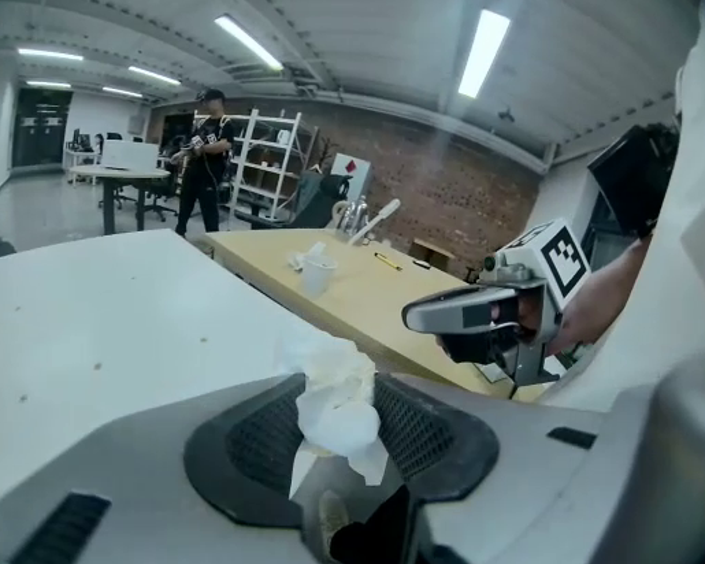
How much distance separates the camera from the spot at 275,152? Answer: 3.23 m.
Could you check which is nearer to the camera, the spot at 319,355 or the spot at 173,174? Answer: The spot at 319,355.
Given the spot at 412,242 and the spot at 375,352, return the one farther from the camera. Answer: The spot at 412,242.
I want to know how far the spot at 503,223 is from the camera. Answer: 2.80 m.
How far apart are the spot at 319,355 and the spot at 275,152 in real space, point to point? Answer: 4.17 m.
